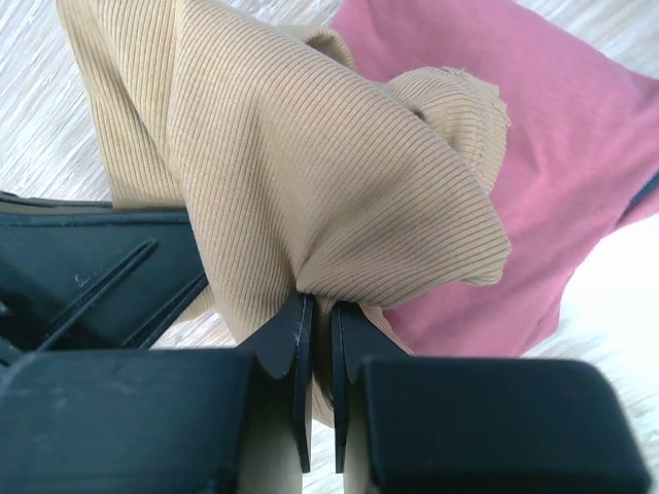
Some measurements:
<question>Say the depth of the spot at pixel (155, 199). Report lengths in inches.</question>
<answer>5.5 in</answer>
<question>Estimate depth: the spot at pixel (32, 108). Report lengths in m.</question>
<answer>0.329 m</answer>
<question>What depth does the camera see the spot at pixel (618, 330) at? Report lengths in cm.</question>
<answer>22.0 cm</answer>
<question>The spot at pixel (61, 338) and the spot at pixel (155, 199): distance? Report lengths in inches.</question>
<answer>2.1 in</answer>
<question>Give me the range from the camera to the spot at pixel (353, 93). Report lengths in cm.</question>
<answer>10.8 cm</answer>
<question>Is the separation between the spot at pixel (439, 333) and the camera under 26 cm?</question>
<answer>yes</answer>
